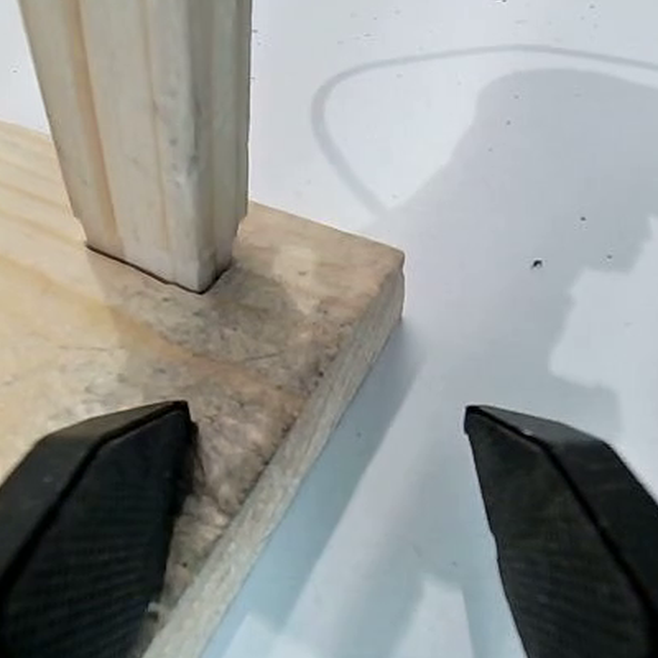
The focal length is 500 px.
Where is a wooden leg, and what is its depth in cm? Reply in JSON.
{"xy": [137, 35], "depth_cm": 8.6}
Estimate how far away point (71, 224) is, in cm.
13.6
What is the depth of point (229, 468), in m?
0.09
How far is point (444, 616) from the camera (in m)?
0.10
